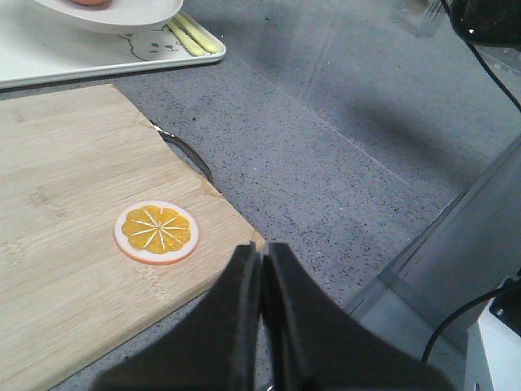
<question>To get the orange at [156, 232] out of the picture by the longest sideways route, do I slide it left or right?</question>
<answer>right</answer>
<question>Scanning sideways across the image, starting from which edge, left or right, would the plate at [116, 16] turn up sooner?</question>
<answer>left</answer>
